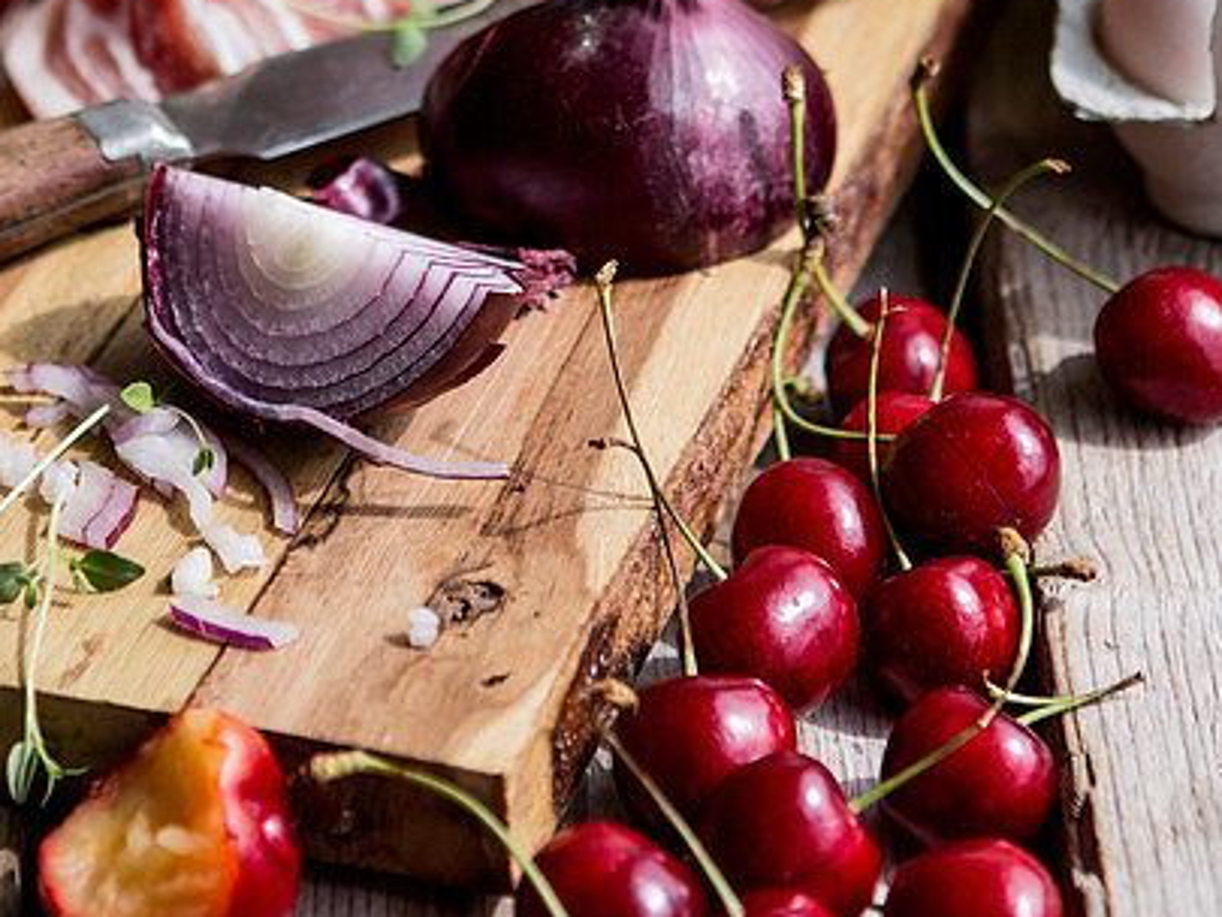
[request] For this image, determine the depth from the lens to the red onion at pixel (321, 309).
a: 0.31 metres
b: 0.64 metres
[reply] b
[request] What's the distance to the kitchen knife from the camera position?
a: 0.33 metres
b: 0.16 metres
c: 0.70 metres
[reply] c
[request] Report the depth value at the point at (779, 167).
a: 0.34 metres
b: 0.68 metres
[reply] b
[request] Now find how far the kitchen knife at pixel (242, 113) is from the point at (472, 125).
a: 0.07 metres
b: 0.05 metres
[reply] b
